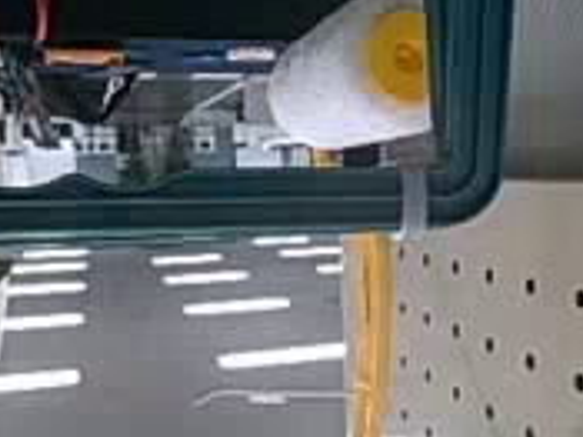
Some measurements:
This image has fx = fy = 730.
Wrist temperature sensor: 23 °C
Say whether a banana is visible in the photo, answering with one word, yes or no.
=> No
Depth to the spot at x=444, y=251, please. Measure in metres. Number only.
=> 0.334
The spot at pixel x=214, y=201: more than 0.2 metres from the lens or not?
=> No
camera to the spot at x=481, y=351 distance pls
Measure in metres. Number only.
=> 0.304
The spot at x=118, y=295 vs the spot at x=158, y=218: how much deeper into the scene is the first in metres? Number only.
=> 4.023
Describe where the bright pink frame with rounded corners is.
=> The rounded frame is dark green, not pink.
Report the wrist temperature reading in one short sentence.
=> The wrist temperature sensor reads 23 °C.
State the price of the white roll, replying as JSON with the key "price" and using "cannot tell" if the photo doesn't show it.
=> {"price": "cannot tell"}
